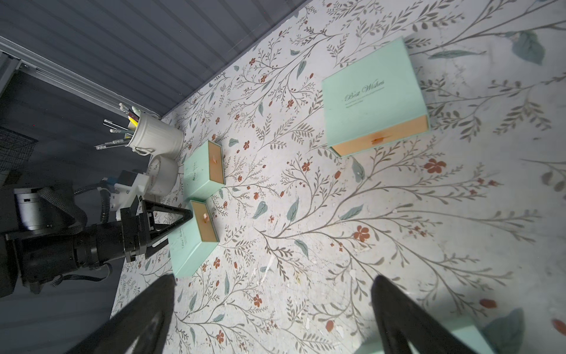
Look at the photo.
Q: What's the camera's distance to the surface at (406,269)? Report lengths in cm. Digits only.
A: 17.7
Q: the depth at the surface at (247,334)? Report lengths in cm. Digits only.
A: 26.2
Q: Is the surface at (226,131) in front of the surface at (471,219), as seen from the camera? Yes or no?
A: no
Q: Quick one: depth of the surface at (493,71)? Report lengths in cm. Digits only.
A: 17.6
